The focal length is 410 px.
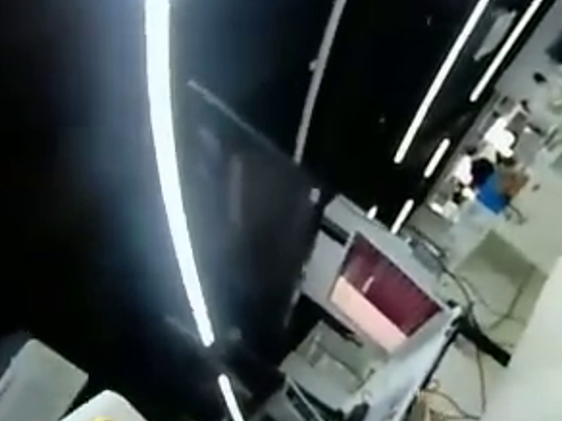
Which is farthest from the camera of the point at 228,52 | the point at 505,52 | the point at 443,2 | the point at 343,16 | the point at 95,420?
the point at 505,52

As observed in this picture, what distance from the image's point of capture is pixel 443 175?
203.05 inches

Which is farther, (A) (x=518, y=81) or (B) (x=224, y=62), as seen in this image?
(A) (x=518, y=81)

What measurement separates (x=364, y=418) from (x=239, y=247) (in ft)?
1.685

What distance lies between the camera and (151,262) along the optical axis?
3300mm

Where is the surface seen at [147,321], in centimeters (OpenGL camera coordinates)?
(-131.4, -95.0, -362.5)

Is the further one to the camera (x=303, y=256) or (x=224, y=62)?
(x=224, y=62)

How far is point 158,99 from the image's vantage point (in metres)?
2.022

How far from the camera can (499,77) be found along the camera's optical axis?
15.308ft

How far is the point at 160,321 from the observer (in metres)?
3.783

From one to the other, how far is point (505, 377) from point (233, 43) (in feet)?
8.919

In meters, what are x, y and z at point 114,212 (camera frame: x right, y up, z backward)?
(-1.200, 0.045, -2.744)

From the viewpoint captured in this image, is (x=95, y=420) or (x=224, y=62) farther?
(x=224, y=62)

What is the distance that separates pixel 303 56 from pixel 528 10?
3220 mm

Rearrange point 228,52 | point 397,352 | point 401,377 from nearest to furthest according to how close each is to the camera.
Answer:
point 401,377 → point 397,352 → point 228,52

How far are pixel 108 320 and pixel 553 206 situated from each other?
3.588m

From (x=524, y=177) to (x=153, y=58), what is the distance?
8.641ft

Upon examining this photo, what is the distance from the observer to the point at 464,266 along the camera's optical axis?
11.277 feet

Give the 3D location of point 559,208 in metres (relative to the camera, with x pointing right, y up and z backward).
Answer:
(1.840, 0.086, -2.290)

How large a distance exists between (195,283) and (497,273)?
2745 mm

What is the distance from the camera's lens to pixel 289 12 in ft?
9.260

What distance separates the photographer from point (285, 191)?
702mm

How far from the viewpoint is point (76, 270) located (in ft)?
8.848
